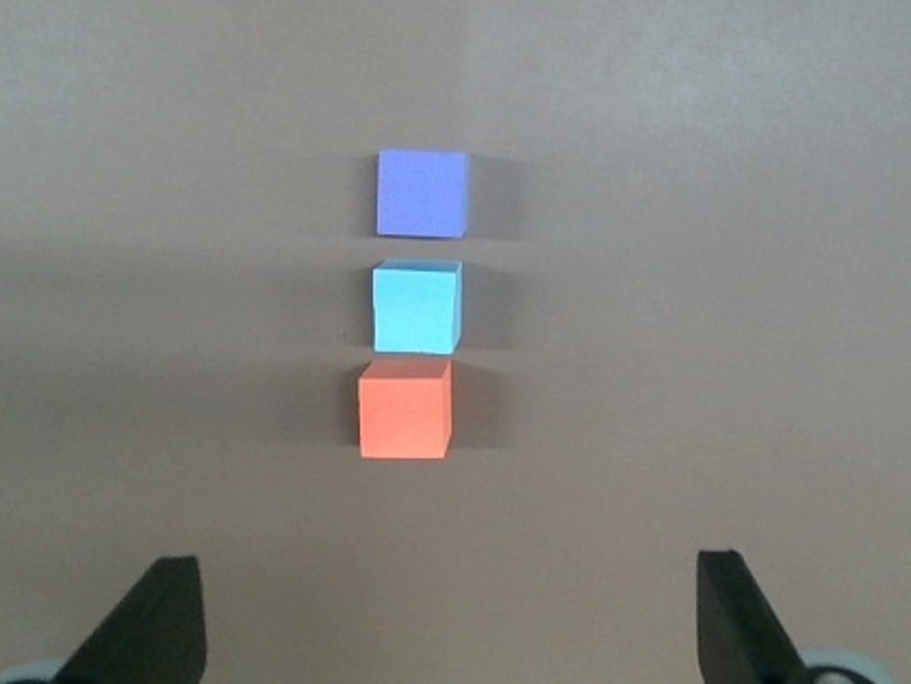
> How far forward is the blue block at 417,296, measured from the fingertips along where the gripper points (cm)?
44.4 cm
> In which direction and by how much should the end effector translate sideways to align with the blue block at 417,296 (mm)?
49 mm to the left
